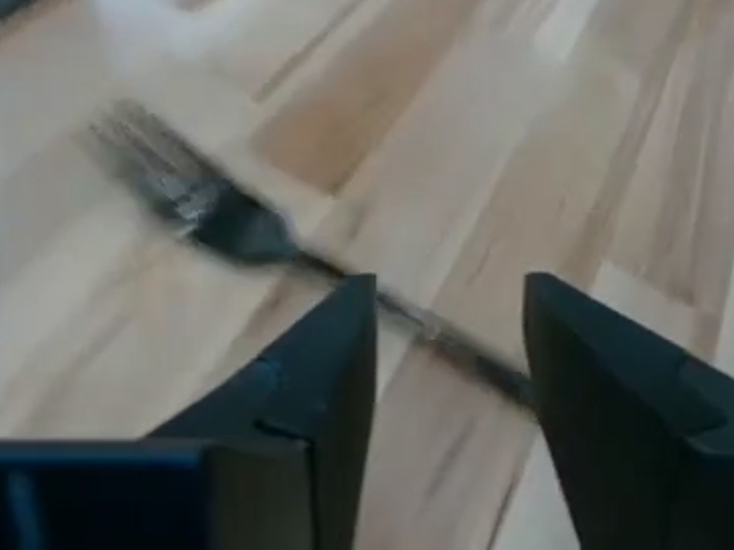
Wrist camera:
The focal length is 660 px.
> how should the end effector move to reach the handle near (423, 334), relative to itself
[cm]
left: 0.2 centimetres, down: 5.3 centimetres, forward: 7.5 centimetres
